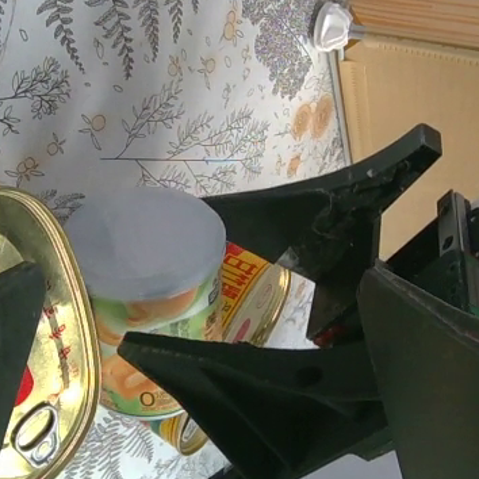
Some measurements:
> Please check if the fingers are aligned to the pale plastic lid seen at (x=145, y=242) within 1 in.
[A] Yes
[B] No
[B] No
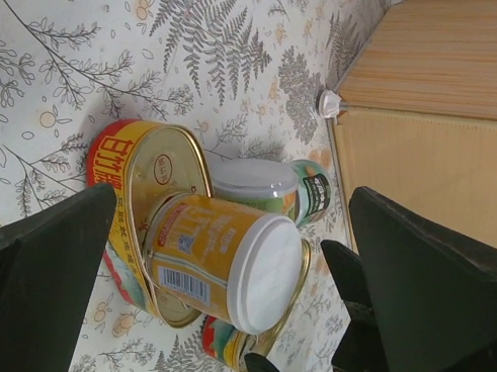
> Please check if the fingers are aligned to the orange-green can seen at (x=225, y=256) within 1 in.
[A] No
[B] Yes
[A] No
